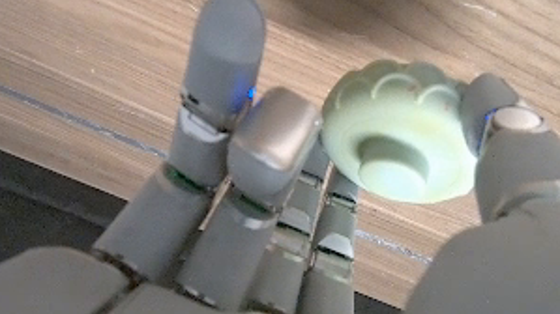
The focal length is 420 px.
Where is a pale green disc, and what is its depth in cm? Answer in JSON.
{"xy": [397, 137], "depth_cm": 13.3}
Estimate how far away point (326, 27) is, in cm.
21.5
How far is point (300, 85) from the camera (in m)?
0.264
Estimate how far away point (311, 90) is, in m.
0.265
